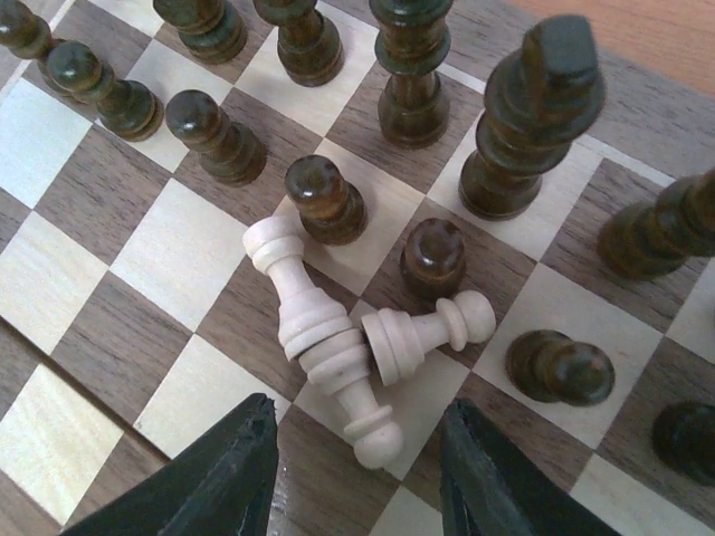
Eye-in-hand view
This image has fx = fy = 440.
From the viewpoint of this photo, the board seen at <190, 261> is 11 centimeters away.
The Euclidean distance from the board seen at <190, 261> to the surface at <469, 481> measures 8 centimeters.
Measured from the camera, the surface at <276, 101> is 12 centimeters away.
The camera sees the surface at <353, 132> at a depth of 11 centimeters.
From the camera's viewpoint, the closer of the surface at <93, 240> and the surface at <430, 279> is the surface at <430, 279>.
From the viewpoint of this photo, the surface at <282, 242> is 10 centimeters away.
The depth of the surface at <469, 481> is 7 centimeters.
